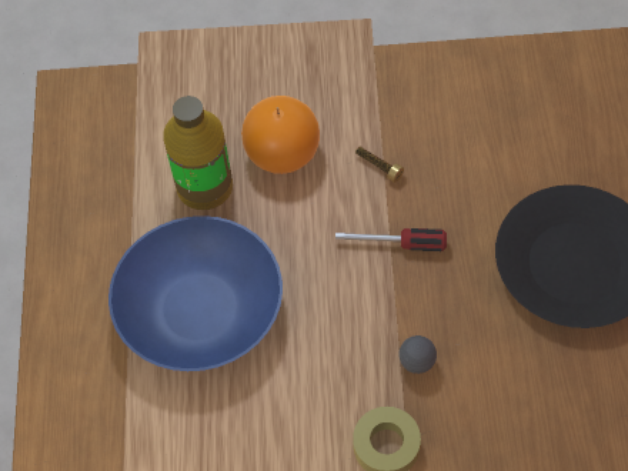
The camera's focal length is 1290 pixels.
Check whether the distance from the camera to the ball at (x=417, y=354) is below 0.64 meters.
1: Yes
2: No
2
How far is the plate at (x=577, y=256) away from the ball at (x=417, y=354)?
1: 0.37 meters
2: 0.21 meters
2
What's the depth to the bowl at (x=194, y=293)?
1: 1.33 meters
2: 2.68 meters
1
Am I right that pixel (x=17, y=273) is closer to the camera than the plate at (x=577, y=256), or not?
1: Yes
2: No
2
